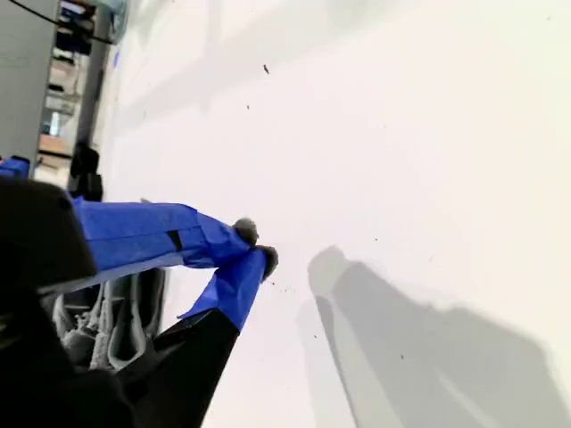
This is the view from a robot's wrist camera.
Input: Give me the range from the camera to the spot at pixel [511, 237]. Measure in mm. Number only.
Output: 100
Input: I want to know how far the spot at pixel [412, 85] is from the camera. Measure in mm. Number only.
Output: 131
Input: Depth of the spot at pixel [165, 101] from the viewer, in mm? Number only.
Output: 354
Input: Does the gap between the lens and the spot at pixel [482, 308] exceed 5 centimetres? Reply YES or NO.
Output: YES
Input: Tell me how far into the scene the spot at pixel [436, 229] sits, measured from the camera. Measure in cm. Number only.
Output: 11.6
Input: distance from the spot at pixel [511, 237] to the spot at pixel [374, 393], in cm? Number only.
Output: 6.4
